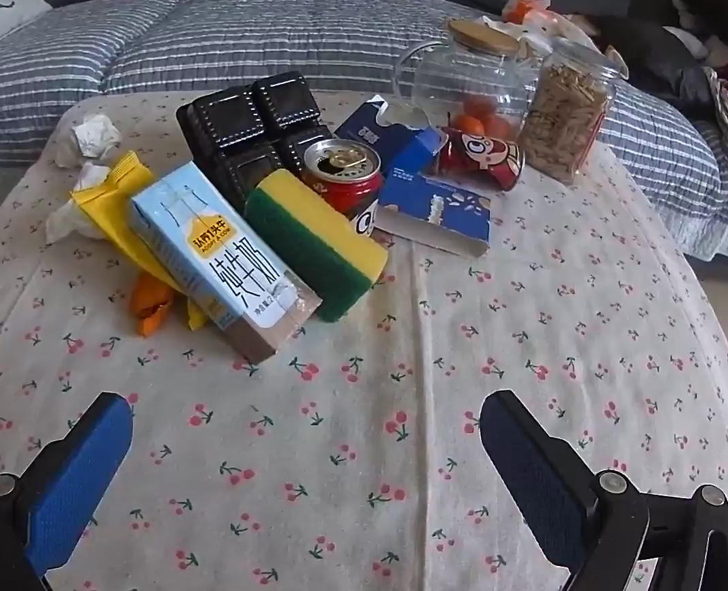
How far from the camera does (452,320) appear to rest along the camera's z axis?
284mm

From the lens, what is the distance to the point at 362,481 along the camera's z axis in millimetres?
208

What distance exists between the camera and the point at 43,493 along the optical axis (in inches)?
2.26

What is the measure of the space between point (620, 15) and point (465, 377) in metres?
1.138

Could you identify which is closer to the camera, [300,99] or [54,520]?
[54,520]

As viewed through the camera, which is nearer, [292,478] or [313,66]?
[292,478]

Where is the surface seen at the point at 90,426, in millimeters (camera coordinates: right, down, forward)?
(-65, 33, 82)

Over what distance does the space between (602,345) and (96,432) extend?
0.325 metres

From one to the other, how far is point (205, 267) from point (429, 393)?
14.8 centimetres

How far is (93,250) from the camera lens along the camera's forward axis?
28.4 cm

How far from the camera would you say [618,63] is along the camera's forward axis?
2.099 feet

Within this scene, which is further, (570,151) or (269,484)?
(570,151)

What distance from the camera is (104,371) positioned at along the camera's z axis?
8.80 inches

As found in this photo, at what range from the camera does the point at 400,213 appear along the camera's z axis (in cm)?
31.1

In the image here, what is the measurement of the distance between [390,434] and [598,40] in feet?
3.172

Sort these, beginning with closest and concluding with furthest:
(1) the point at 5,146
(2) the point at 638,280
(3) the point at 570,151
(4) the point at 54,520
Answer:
(4) the point at 54,520 < (2) the point at 638,280 < (3) the point at 570,151 < (1) the point at 5,146

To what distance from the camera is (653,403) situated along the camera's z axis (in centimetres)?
25.8

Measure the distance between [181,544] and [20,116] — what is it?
2.204 ft

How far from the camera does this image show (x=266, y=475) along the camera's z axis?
0.203 meters

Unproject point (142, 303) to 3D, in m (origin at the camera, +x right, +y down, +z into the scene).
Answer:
(-0.145, 0.006, 0.247)

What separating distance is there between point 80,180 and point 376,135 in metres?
0.280

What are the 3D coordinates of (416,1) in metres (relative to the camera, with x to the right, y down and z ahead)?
(0.132, -0.609, 0.716)

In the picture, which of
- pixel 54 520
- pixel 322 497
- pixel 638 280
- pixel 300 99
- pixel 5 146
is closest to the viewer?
pixel 54 520
